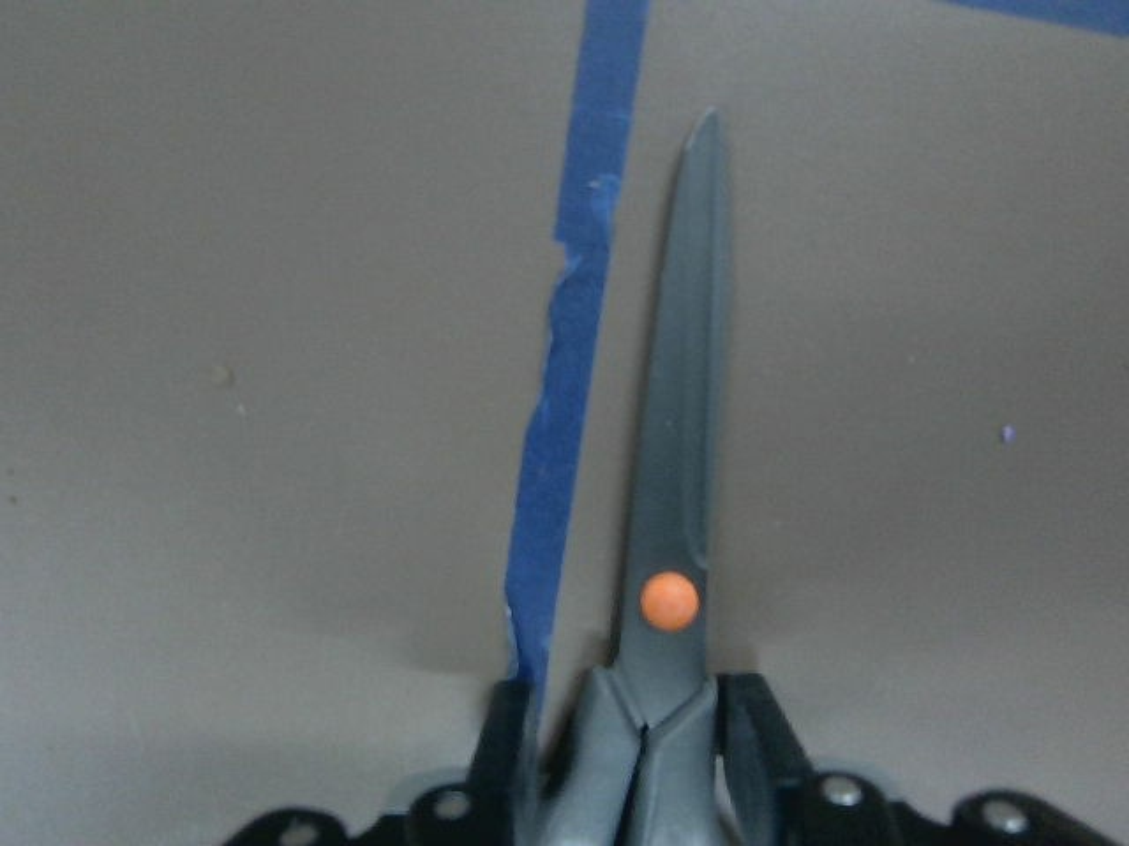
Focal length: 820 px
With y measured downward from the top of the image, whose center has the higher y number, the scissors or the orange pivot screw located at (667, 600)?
the scissors
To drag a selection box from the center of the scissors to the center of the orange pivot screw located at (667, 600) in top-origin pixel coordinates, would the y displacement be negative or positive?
negative
